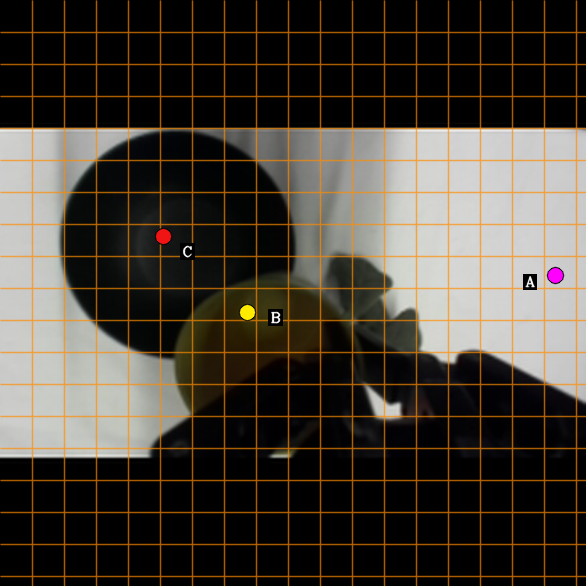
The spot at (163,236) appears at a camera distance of 29cm.
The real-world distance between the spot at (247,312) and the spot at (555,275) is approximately 46cm.
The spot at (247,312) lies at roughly 19cm from the camera.
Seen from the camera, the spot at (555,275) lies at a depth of 44cm.
